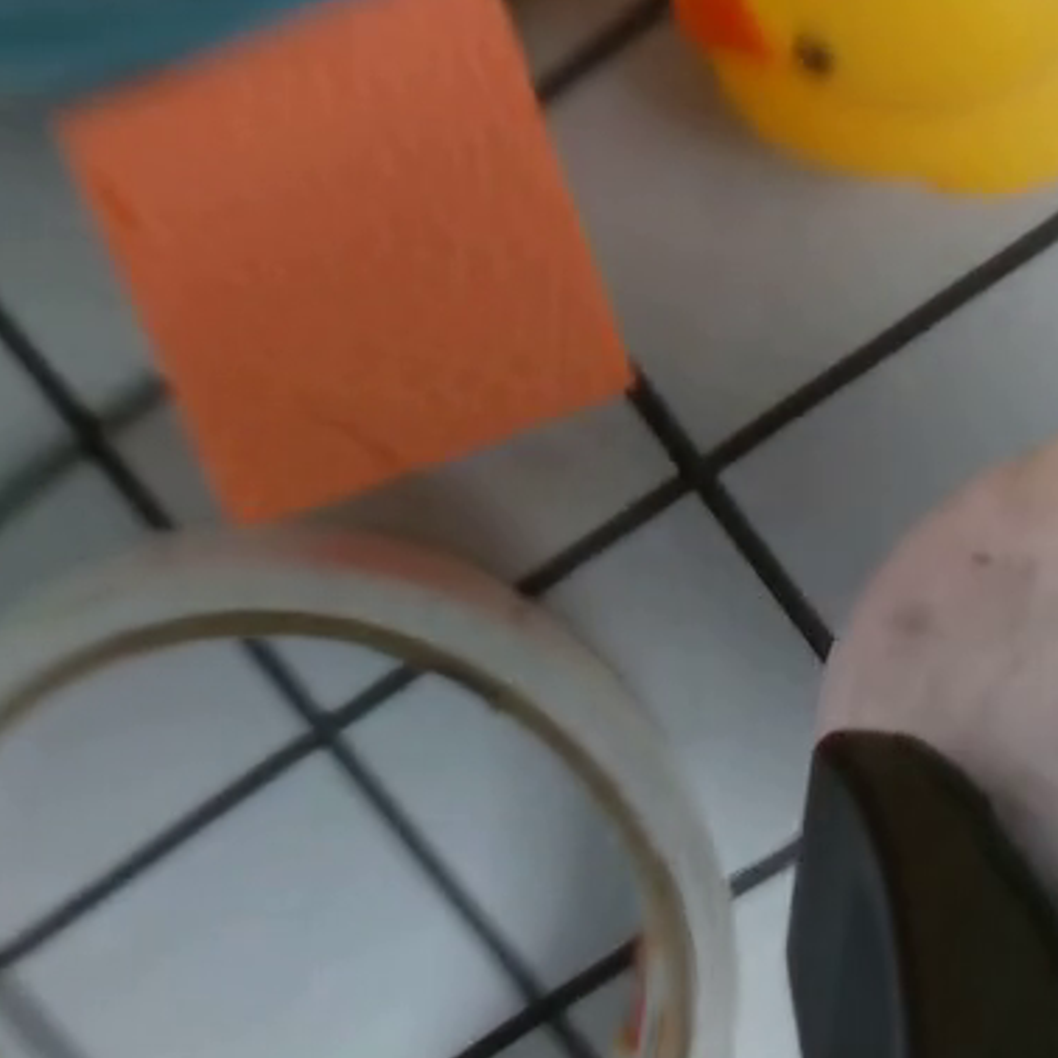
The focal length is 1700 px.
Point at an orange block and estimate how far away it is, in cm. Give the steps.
Position in the image: (354, 236)
Edges: (266, 33), (444, 459)
Size in pixels = √((444 - 266)² + (459 - 33)²) = 462 px
True size ≈ 3.9 cm
Depth = focal length × true size / size in pixels = 1700 × 3.9 / 462 = 14.4 cm
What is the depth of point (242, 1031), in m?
0.194
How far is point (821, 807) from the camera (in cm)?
11.9
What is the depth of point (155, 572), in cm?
17.1
